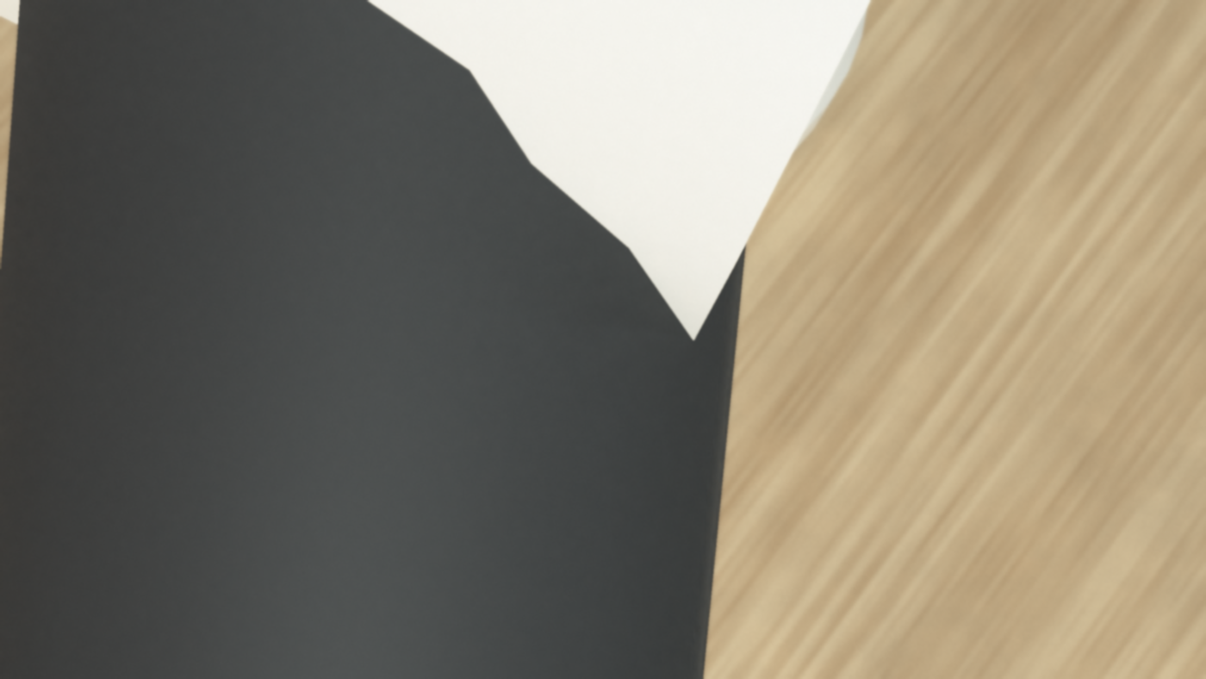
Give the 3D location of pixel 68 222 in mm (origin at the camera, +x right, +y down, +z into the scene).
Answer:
(-49, -11, 172)

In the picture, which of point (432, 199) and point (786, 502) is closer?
point (432, 199)

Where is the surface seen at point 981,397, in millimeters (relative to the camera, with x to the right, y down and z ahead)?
(116, 18, 576)

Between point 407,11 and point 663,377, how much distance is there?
0.141 ft

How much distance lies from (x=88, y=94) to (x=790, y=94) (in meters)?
0.064

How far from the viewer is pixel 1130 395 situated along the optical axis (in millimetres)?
579

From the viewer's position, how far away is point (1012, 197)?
1.927 ft

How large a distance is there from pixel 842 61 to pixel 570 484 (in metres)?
0.403

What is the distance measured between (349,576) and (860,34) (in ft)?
1.385

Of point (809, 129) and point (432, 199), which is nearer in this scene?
point (432, 199)

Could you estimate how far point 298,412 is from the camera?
16.4 centimetres

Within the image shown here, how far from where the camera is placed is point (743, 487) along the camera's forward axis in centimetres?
56.8

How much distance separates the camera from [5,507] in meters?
0.180

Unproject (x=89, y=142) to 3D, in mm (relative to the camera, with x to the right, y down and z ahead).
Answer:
(-46, -18, 169)

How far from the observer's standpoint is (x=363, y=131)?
162mm

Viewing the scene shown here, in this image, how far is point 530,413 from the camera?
0.554ft

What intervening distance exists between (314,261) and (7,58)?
45.1 cm

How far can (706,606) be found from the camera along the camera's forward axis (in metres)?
0.202

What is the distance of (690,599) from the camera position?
18.8cm

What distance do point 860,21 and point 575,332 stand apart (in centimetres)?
40.9
